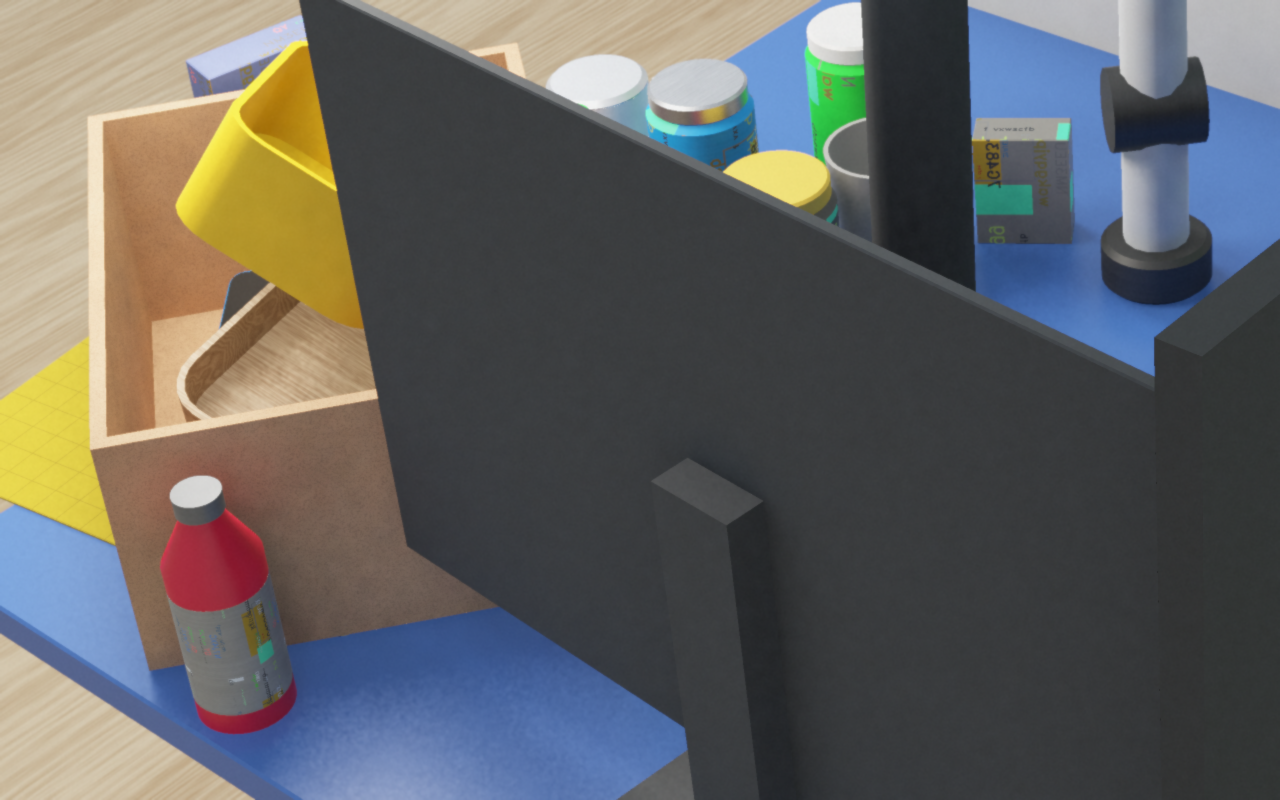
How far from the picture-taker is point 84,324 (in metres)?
3.596

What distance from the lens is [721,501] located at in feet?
4.901

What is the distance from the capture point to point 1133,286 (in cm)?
207.3

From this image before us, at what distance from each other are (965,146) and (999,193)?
0.629 m

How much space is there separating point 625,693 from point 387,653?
0.515ft

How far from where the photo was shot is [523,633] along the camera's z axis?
6.134 ft

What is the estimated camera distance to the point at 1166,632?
112.4 centimetres

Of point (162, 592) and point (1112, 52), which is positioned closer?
point (162, 592)

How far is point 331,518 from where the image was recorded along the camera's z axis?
1834 mm

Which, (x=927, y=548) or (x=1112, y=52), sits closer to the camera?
(x=927, y=548)

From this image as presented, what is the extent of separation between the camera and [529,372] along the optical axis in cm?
161.1

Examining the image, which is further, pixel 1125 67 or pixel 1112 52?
pixel 1112 52

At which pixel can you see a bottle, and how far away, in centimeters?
(225, 613), 177.0 centimeters

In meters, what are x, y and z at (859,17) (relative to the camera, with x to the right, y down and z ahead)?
(0.154, -0.269, 2.147)

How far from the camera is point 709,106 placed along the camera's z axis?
81.25 inches

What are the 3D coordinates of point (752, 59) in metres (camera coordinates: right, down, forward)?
(0.089, -0.269, 2.417)

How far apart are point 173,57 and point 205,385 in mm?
2228

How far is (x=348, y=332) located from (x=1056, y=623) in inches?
29.34
